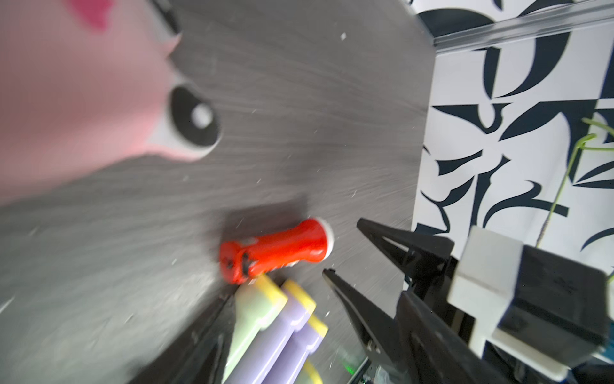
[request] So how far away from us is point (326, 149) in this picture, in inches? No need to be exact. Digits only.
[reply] 11
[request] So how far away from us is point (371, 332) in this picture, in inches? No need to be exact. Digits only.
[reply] 6
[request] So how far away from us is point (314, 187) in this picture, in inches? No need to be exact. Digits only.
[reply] 11
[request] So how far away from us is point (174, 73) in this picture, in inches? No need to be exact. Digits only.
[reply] 4
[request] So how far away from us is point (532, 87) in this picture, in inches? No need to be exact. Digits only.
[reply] 20
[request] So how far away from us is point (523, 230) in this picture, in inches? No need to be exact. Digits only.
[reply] 21
